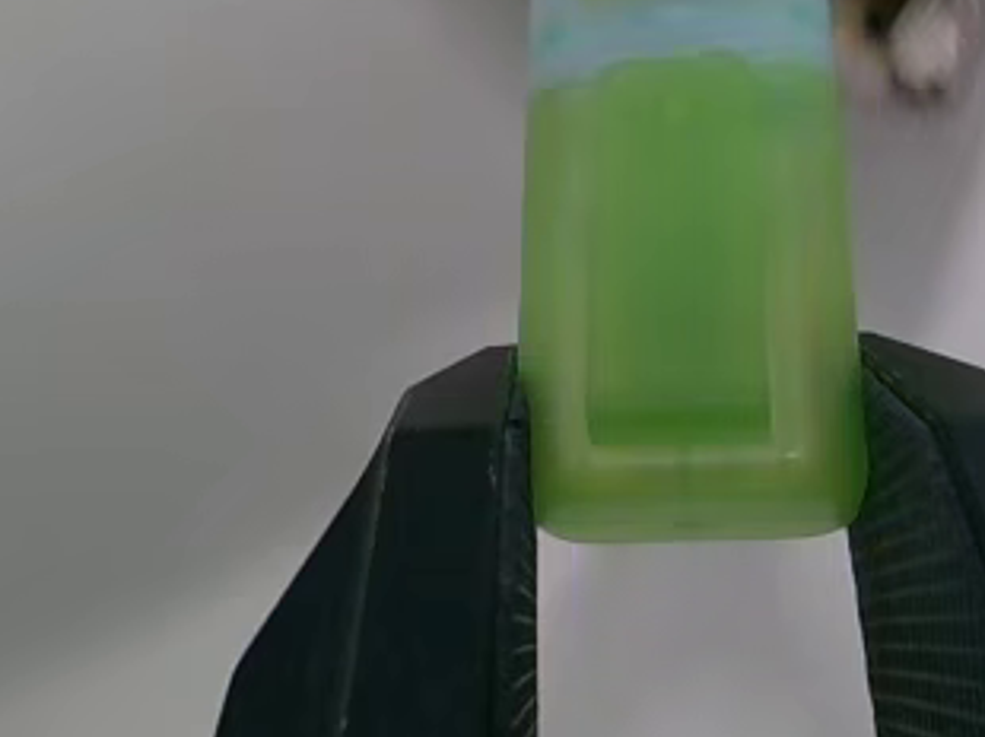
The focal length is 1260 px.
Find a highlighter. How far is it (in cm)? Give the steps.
Pixel: (691, 103)
Edge pixels: (531, 43), (829, 25)
Apparent span = sqrt((829 - 531)^2 + (43 - 25)^2) = 299 px
Actual span ≈ 2.5 cm
Depth = focal length * actual span / apparent span = 1260 * 2.5 / 299 = 10.5 cm
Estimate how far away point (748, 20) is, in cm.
10.2
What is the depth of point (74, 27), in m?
0.143
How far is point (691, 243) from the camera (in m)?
0.093
